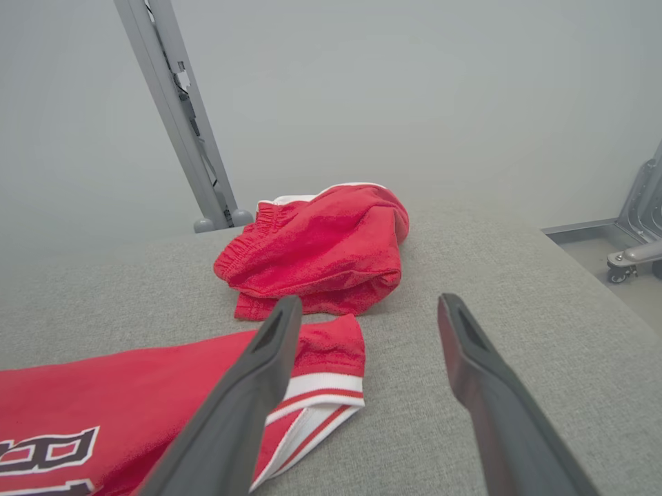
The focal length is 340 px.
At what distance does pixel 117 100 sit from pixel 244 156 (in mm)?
201

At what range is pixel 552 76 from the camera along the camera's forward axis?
58.5 cm

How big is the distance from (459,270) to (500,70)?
47.6 centimetres

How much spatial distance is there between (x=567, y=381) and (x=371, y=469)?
0.433 ft

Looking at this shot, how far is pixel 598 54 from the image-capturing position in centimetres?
56.5

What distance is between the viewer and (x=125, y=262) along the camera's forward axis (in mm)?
363

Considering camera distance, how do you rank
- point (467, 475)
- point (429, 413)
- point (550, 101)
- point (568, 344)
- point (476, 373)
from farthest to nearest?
point (550, 101) > point (568, 344) > point (429, 413) > point (467, 475) > point (476, 373)

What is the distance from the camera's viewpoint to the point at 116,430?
0.554ft

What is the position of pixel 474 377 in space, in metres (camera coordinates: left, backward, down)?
(-0.033, -0.076, 0.030)

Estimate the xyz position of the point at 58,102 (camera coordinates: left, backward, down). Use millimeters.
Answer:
(407, -532, -218)

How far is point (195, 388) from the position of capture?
17.8 centimetres

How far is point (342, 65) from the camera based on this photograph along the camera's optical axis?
551 millimetres

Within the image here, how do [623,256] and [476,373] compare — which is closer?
[476,373]

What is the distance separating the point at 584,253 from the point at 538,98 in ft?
1.44

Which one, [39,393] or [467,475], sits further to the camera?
[39,393]

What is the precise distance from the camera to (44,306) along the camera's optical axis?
0.31 meters

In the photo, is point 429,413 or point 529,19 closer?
point 429,413

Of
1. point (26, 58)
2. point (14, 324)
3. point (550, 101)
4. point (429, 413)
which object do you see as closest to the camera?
point (429, 413)

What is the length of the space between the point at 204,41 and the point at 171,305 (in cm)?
42.4

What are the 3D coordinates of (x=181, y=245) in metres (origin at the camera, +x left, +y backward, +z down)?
(0.159, -0.380, -0.002)

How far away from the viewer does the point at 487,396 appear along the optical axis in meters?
0.07

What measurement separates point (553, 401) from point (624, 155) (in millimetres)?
805

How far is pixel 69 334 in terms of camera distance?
0.911 ft
